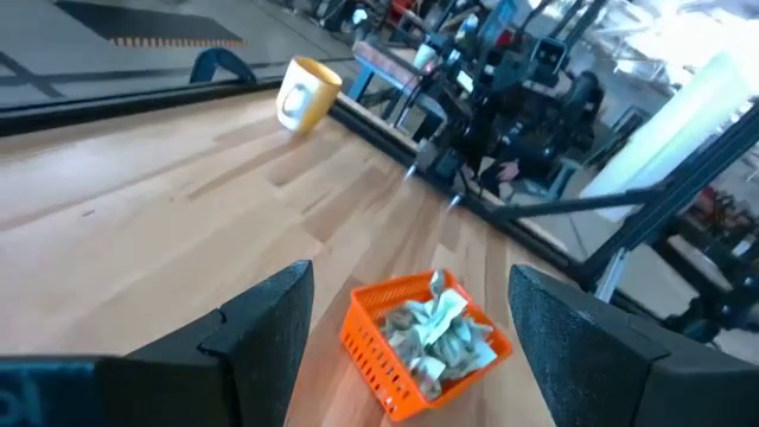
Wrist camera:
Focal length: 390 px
Q1. Is the shallow orange plastic basket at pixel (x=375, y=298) still farther away than 0.1 m along the line the tool tip is pointing? Yes or no?
A1. Yes

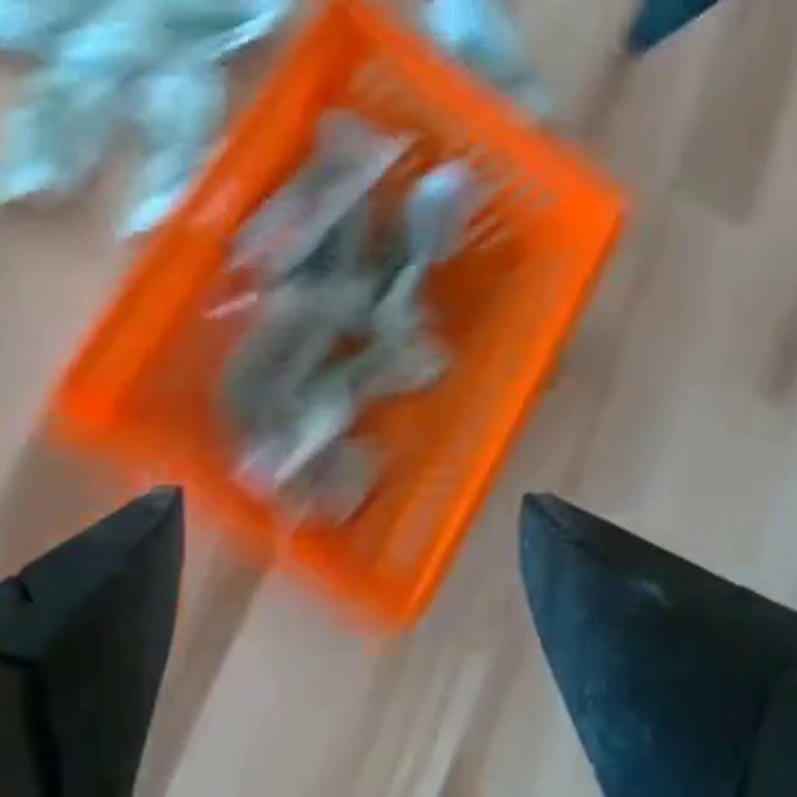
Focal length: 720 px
Q2. Is the shallow orange plastic basket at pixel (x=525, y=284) still farther away than 0.11 m along the line the tool tip is pointing? Yes or no?
A2. Yes

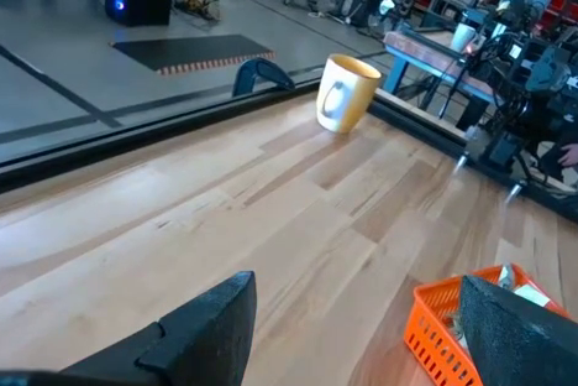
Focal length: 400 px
Q3. Is the shallow orange plastic basket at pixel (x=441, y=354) still farther away than 0.3 m along the line the tool tip is pointing? Yes or no?
A3. No

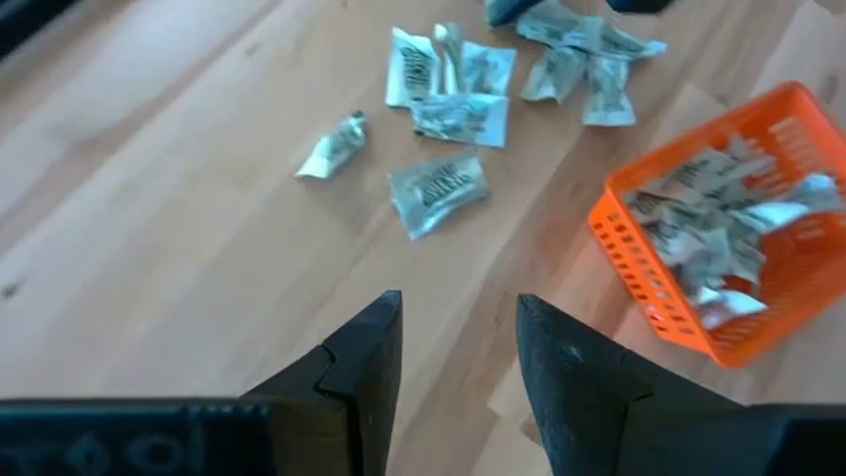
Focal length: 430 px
Q4. Is the shallow orange plastic basket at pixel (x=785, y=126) still farther away than 0.3 m along the line the tool tip is pointing? Yes or no?
A4. No

